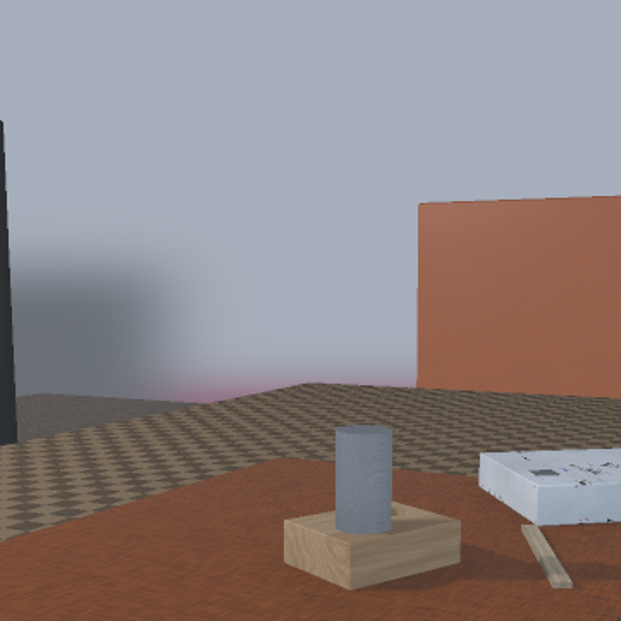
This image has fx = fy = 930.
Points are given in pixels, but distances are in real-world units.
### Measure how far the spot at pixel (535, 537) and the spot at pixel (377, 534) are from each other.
~0.127 metres

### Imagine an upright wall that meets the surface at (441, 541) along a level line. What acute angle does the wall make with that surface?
~0 deg

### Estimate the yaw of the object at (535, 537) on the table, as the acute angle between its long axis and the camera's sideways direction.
~85 deg

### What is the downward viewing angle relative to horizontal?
~2 deg

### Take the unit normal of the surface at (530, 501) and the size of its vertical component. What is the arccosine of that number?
~90 deg

